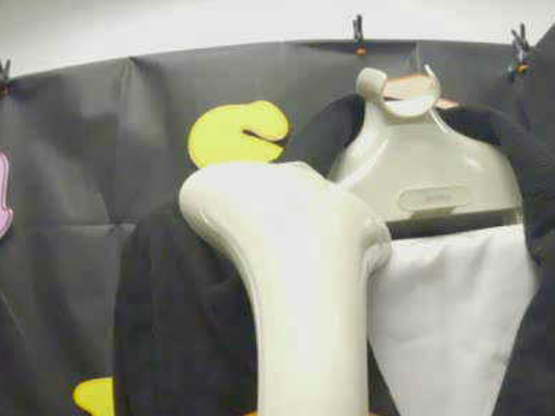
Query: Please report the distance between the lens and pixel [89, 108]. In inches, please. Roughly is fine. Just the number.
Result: 34
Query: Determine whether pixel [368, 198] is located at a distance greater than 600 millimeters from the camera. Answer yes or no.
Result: No
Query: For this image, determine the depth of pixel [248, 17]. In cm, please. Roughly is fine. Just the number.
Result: 108
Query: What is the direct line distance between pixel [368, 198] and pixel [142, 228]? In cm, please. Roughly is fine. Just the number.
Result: 18
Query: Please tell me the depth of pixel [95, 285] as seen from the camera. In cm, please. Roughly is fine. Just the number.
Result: 75
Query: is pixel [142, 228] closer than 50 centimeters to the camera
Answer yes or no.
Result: Yes
